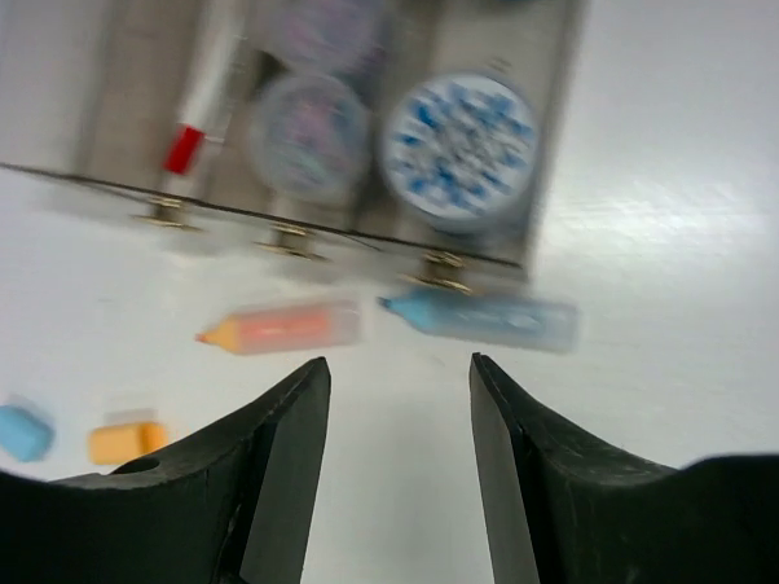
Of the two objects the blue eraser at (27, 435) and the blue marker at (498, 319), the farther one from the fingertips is the blue eraser.
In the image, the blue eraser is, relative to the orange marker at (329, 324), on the left.
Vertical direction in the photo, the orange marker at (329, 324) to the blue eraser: down.
